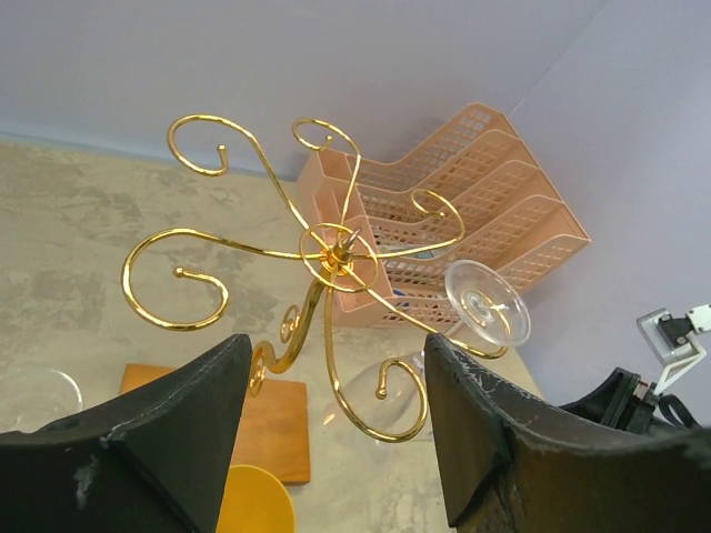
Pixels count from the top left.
The z-distance from the camera to point x=178, y=262 is 59.6 cm.
A string stretched from point x=178, y=262 to point x=250, y=124 would measure 28.2 cm.
A string stretched from point x=166, y=499 to point x=347, y=94 would measure 75.7 cm.
Between point x=166, y=499 and point x=250, y=124, the lens is nearest to point x=166, y=499.
Of point x=108, y=70 and point x=623, y=349, the lower depth value goes to point x=108, y=70.
From where the picture was taken, point x=349, y=72 is about 71.7 cm away.
